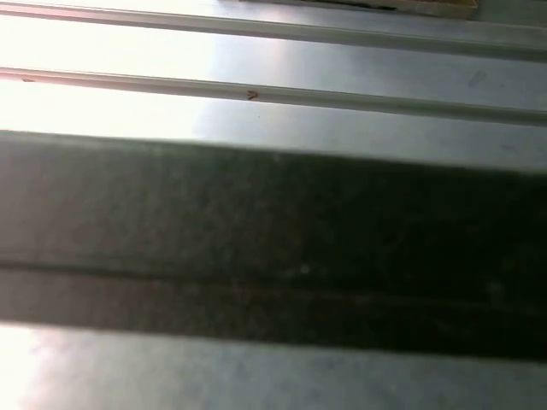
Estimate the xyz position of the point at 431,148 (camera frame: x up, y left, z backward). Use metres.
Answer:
(0.035, -0.092, -0.194)

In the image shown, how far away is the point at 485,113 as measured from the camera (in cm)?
19.9

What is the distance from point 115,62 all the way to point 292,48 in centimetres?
10.5

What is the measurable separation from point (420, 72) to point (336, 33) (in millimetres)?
55

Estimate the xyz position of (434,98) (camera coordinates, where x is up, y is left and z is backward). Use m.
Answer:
(0.065, -0.096, -0.198)

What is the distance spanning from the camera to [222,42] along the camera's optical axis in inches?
7.85

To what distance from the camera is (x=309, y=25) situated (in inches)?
7.91

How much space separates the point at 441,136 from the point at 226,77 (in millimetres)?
129

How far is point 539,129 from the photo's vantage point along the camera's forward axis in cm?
19.7

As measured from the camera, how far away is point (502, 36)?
0.20 m

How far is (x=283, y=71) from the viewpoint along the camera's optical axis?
7.81 inches

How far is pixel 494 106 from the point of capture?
0.649 ft

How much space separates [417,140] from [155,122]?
0.15 meters

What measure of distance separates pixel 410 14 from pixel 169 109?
0.15m

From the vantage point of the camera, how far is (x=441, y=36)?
201 millimetres

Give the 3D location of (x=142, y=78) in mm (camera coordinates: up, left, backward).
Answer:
(77, 76, -197)

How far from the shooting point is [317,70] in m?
0.20

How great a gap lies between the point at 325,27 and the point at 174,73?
0.306 feet
